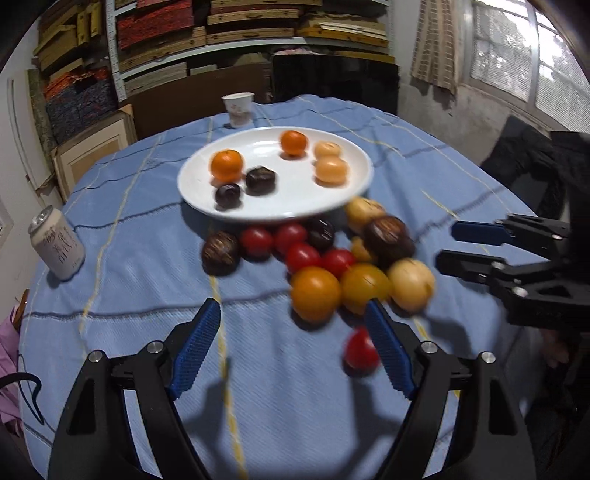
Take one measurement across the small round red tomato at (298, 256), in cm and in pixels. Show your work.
True size ≈ 2.8 cm
Endpoints: (285, 261), (317, 251)
Size in pixels = sqrt((317 - 285)^2 + (261 - 251)^2) = 34 px
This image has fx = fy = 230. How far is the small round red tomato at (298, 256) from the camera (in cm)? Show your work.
Depth = focal length * true size / size in pixels = 230 * 2.8 / 34 = 18.9 cm
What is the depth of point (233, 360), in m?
0.146
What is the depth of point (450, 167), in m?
0.338
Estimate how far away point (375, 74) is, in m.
1.210
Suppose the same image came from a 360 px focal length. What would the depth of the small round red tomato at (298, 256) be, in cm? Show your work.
Depth = focal length * true size / size in pixels = 360 * 2.8 / 34 = 29.6 cm
